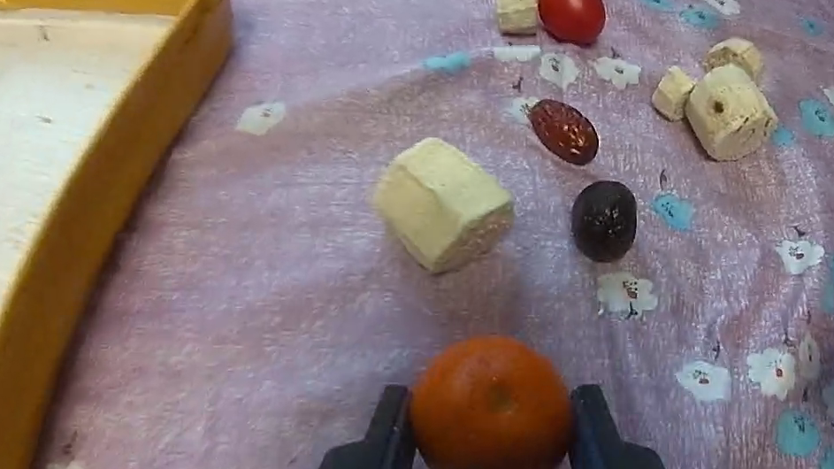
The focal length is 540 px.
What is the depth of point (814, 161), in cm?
22.6
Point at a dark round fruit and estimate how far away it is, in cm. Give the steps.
Position in the image: (602, 214)
Endpoints: (604, 181), (604, 261)
Span in pixels = 261 − 181 = 80 px
Physical span ≈ 2.6 cm
Distance = focal length × physical span / span in pixels = 540 × 2.6 / 80 = 17.6 cm
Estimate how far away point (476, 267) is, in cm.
17.0
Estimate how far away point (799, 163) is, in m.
0.219
